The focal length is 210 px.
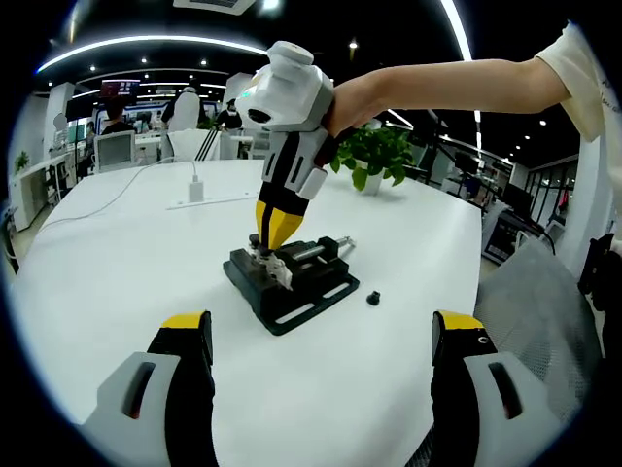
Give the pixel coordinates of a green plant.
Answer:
(374, 156)

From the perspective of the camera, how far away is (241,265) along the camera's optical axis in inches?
8.48

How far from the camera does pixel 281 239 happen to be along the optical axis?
0.669 feet

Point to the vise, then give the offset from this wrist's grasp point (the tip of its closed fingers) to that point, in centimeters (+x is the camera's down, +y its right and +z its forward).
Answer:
[301,292], offset (1.8, -2.3, 11.7)

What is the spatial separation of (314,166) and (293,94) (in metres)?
0.067

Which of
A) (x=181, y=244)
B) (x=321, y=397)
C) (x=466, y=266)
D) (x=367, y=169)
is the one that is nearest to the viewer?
(x=321, y=397)

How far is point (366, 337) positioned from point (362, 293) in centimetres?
7.7

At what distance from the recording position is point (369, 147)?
729 millimetres

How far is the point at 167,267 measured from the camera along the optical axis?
23.1 centimetres

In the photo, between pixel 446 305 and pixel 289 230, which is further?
pixel 446 305

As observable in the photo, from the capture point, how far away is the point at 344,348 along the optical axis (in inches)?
7.33

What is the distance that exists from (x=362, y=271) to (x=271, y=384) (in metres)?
0.228

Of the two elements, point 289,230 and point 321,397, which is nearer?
point 321,397

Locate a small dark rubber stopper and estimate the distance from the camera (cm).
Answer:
[256, 239], 23.0 cm

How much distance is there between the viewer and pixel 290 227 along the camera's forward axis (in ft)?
0.654

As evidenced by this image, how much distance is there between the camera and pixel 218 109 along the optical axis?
174.34 inches

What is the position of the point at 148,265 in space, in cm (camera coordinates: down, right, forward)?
(5.5, -24.7, 21.9)

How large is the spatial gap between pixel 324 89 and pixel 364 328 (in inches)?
9.96

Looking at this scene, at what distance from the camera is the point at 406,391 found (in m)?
0.139

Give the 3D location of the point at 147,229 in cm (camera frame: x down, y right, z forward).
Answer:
(0.4, -32.8, 29.3)
